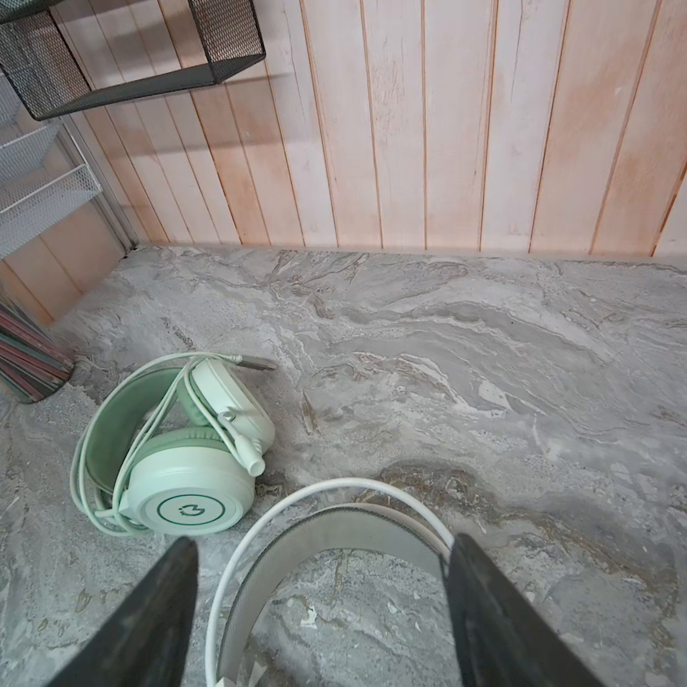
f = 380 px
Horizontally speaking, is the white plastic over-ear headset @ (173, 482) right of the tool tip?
No.
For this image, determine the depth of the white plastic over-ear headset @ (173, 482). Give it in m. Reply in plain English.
It's roughly 0.278 m from the lens.
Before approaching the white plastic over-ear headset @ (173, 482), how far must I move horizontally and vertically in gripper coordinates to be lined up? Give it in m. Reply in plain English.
It's 0.103 m left and 0.126 m down.
